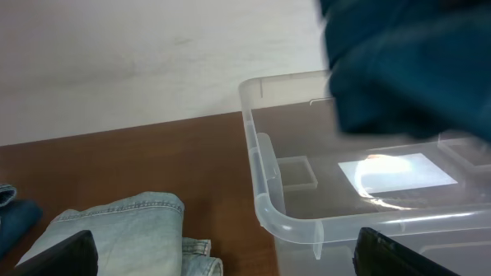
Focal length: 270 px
If the image is split into two equal columns numbered 0 and 1 from the right, which holds the cloth at <147, 258>, column 0 or column 1?
column 1
Turned upside down by a half turn, would the image show the container at <339, 182> in its left half?
yes
If someone blew on the cloth at <147, 258> from the side facing the middle of the photo, which way would it drift in the image, left or right?
left
Is there more horizontal room between the container at <339, 182> and the right edge of the photo than between it and the left edge?
no
